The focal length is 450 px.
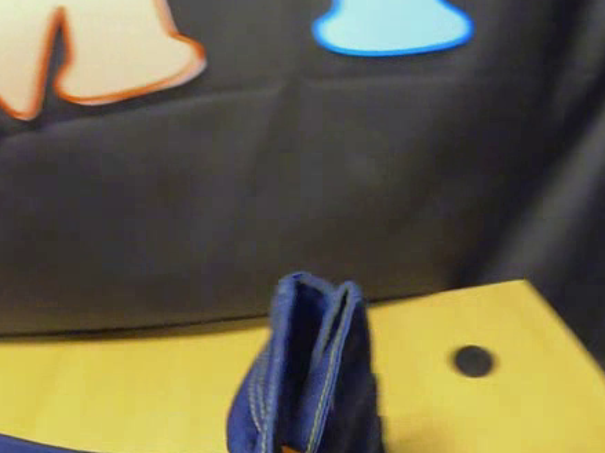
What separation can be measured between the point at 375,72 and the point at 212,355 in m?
0.322

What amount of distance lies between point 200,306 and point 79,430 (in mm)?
196

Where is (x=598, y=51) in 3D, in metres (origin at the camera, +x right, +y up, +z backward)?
(0.310, 0.211, -0.352)

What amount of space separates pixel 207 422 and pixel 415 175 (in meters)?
0.305

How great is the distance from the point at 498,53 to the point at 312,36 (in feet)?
0.545

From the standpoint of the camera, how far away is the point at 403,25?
324mm

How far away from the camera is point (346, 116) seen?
0.366 metres

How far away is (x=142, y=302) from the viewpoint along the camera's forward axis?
445 mm

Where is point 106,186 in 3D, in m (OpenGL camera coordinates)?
(-0.174, 0.043, -0.371)

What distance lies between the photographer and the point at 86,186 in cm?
36.8

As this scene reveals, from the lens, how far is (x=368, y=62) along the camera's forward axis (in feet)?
1.119

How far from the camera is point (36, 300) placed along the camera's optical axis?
1.405 ft

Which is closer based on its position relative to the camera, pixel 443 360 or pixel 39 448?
pixel 39 448

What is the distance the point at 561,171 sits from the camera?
436 millimetres

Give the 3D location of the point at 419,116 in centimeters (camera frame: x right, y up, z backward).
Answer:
(10.3, 11.0, -37.1)

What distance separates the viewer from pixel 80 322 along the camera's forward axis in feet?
1.463

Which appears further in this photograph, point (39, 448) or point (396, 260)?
point (396, 260)

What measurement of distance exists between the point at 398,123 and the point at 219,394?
1.006 feet

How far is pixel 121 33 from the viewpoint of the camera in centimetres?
30.0

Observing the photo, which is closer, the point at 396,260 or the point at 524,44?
the point at 524,44

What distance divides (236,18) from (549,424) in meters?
0.475
